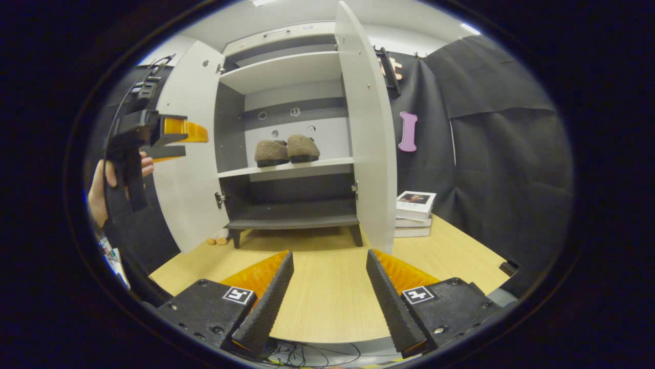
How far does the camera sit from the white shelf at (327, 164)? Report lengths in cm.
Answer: 44.1 centimeters
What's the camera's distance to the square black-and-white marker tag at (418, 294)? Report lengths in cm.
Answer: 6.1 centimeters
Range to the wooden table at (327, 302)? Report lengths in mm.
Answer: 286 millimeters
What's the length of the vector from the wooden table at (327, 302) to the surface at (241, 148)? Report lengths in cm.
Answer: 74.3 centimeters
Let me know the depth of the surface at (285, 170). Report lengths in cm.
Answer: 70.9 centimeters
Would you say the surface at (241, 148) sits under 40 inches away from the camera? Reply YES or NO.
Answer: YES
